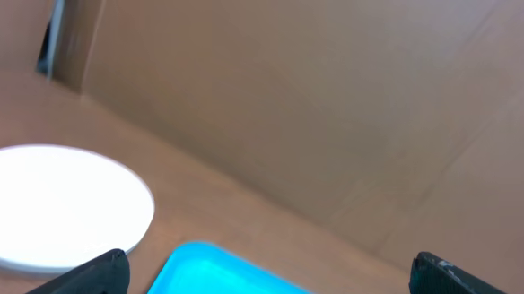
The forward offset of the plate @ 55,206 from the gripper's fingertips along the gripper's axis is 19.8 cm.
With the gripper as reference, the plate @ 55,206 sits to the left.
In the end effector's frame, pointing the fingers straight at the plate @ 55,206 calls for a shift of 24.2 cm left and 11.5 cm down.
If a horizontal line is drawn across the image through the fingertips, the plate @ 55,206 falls above it.
